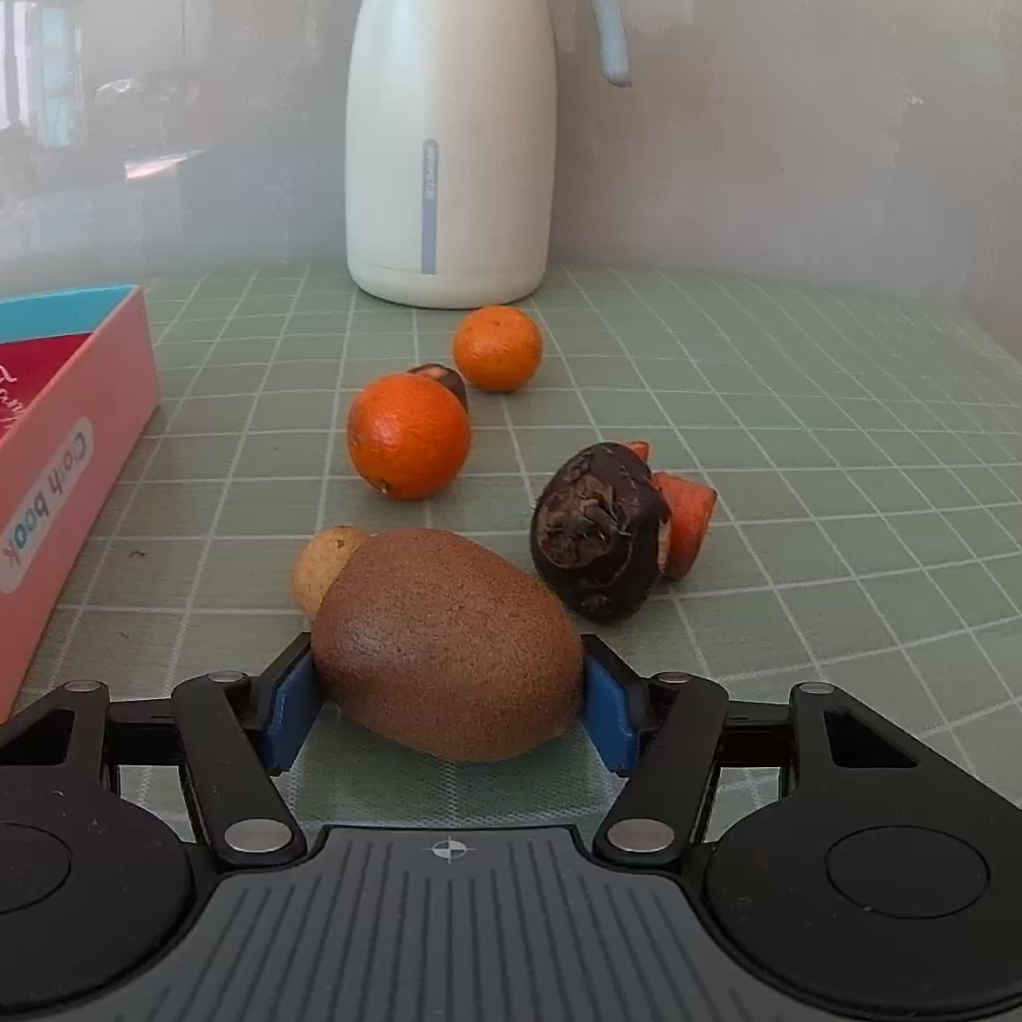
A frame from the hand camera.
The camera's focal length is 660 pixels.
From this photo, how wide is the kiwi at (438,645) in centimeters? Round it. 6
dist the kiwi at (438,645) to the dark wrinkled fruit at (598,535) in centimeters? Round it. 6
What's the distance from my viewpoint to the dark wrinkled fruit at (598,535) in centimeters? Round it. 17
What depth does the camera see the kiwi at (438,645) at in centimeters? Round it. 12
